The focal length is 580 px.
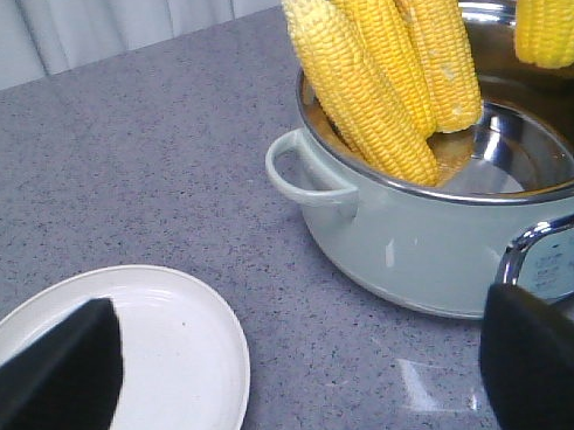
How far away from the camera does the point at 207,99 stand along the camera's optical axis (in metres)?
0.636

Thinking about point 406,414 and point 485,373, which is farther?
point 406,414

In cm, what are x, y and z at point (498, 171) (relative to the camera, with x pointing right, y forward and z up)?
(17.7, 47.9, 3.7)

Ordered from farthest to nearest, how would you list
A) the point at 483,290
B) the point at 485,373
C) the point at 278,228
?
the point at 278,228
the point at 483,290
the point at 485,373

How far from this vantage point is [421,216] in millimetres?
337

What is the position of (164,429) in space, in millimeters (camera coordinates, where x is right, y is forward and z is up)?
(-78, 381, -136)

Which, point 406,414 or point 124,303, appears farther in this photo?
point 124,303

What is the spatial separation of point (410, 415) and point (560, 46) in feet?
0.845

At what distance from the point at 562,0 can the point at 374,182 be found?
0.166 metres

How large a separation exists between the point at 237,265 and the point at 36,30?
0.404m

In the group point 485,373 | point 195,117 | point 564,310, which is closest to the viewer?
point 485,373

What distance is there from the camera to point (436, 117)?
18.05 inches

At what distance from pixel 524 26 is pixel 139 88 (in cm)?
43.5

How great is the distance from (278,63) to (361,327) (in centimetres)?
36.4

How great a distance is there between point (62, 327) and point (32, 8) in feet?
2.129

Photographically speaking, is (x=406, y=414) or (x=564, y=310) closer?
(x=406, y=414)

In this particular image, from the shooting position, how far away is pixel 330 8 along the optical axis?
0.366 m

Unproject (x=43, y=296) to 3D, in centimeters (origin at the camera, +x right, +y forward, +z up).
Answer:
(-17.8, 43.7, -5.9)

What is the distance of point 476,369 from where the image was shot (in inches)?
15.63

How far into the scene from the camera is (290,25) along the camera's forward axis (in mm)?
372

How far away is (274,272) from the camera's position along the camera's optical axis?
46.6cm

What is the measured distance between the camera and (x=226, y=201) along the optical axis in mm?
525

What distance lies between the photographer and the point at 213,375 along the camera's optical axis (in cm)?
40.0
